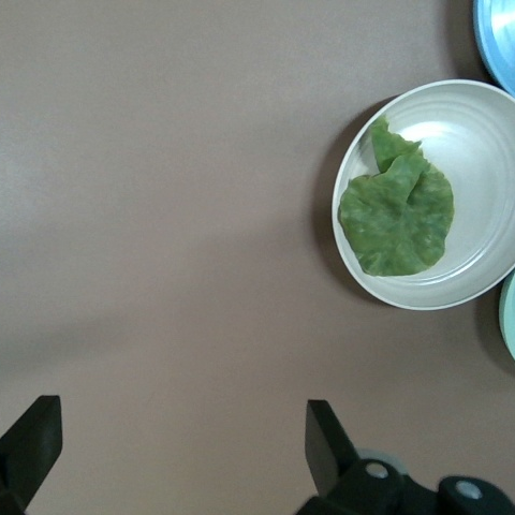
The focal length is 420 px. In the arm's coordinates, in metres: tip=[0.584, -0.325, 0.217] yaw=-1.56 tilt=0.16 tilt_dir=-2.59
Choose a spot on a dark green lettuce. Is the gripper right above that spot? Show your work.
Dark green lettuce: pixel (397, 212)
Where the gripper would land: (178, 276)
Gap right in the image: about 0.193 m
Gap up in the image: about 0.055 m
Image right, in the arm's axes = (cos(yaw), sin(yaw)) = (cos(-1.56), sin(-1.56)) = (0.011, -1.000)
Image up, in the arm's axes = (-sin(yaw), cos(yaw)) = (1.000, 0.011)
Move = gap right * image right + gap up * image up = 0.193 * (0.011, -1.000) + 0.055 * (1.000, 0.011) = (0.057, -0.192) m
Goal = tip + move = (0.584, -0.325) + (0.057, -0.192) = (0.641, -0.517) m
Distance to move = sqrt(0.057^2 + (-0.192)^2) = 0.200 m
Lined up (within 0.02 m)? 0.200 >= 0.02, so no
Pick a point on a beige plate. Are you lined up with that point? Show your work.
Beige plate: pixel (498, 141)
Where the gripper would land: (178, 276)
Gap right in the image: about 0.284 m
Gap up in the image: about 0.115 m
Image right, in the arm's axes = (cos(yaw), sin(yaw)) = (cos(-1.56), sin(-1.56)) = (0.011, -1.000)
Image up, in the arm's axes = (-sin(yaw), cos(yaw)) = (1.000, 0.011)
Move = gap right * image right + gap up * image up = 0.284 * (0.011, -1.000) + 0.115 * (1.000, 0.011) = (0.118, -0.283) m
Goal = tip + move = (0.584, -0.325) + (0.118, -0.283) = (0.702, -0.608) m
Distance to move = sqrt(0.118^2 + (-0.283)^2) = 0.307 m
Lined up (within 0.02 m)? 0.307 >= 0.02, so no
